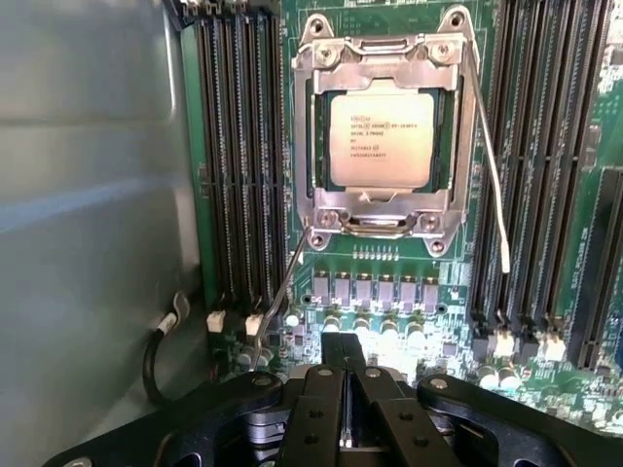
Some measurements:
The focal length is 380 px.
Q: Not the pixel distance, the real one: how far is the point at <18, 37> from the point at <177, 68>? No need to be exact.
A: 3 inches.
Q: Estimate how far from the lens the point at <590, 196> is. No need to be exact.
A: 6 inches.
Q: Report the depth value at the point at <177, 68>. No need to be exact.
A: 7 inches.
